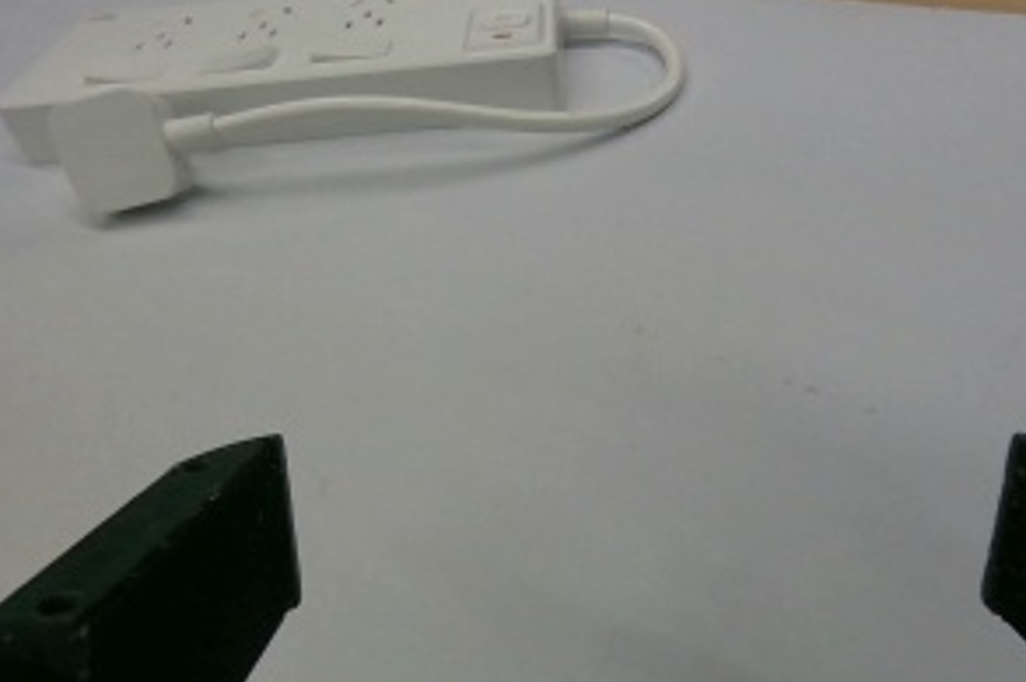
<question>To bring the plug horizontally closer to the white plastic power strip, is moving it leftward in the image the wrong way?</question>
<answer>yes</answer>
<question>From the camera's viewpoint, on which side of the plug is the white plastic power strip located: right or left?</question>
<answer>right</answer>
